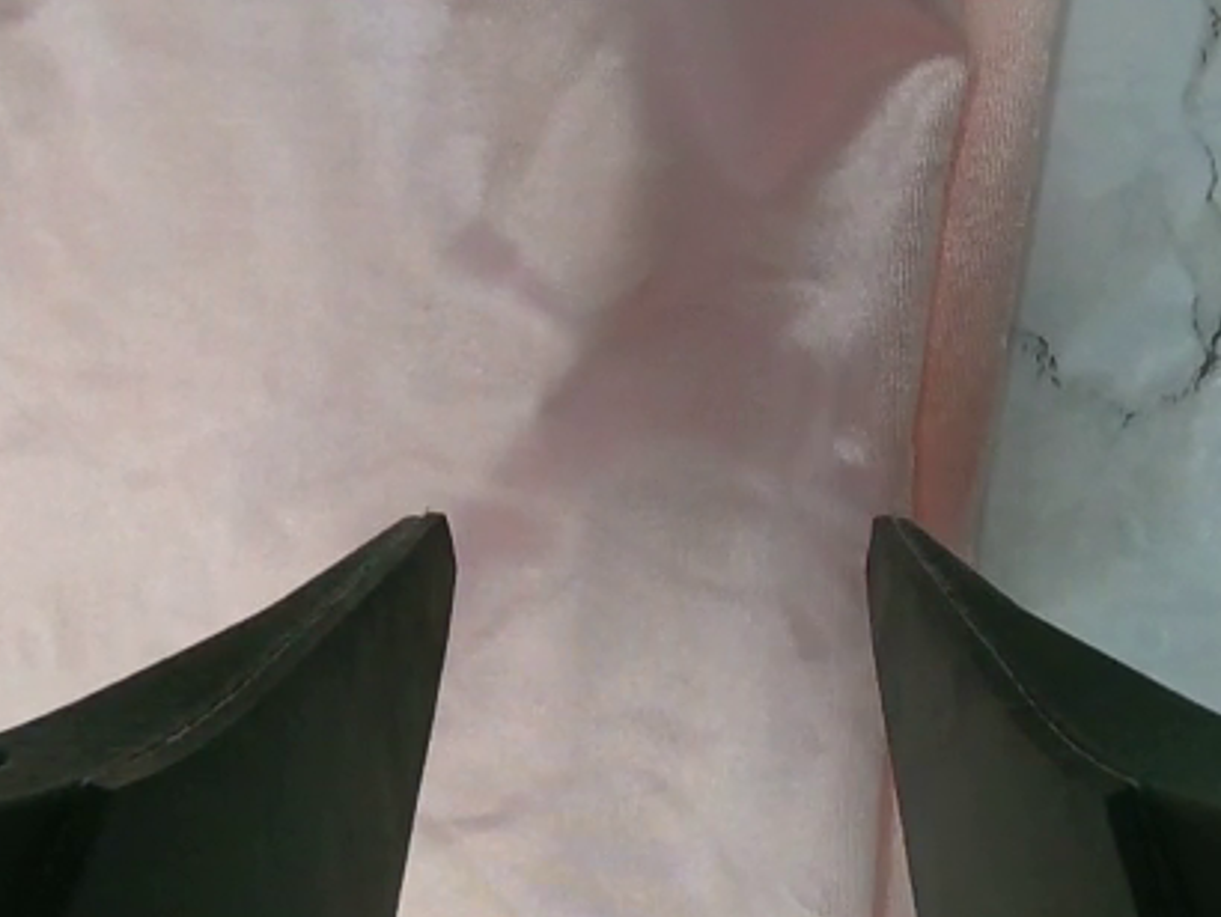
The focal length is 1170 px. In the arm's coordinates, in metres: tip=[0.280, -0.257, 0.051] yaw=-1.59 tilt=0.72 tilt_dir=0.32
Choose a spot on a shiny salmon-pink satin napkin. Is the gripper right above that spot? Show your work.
Shiny salmon-pink satin napkin: at (257, 174)
Going straight down, the gripper lands at: (721, 474)
Offset right in the picture ≈ -0.078 m
Offset up in the picture ≈ 0.046 m
Picture right, in the arm's axes = (cos(yaw), sin(yaw)) = (cos(-1.59), sin(-1.59)) = (-0.019, -1.000)
Picture up, in the arm's axes = (-sin(yaw), cos(yaw)) = (1.000, -0.019)
Move = offset right × picture right + offset up × picture up = -0.078 × (-0.019, -1.000) + 0.046 × (1.000, -0.019) = (0.047, 0.077) m
Goal = tip + move = (0.280, -0.257) + (0.047, 0.077) = (0.327, -0.180) m
Length of the move = √(0.047² + 0.077²) = 0.090 m
Lined up (within 0.02 m)? 0.090 ≥ 0.02, so no
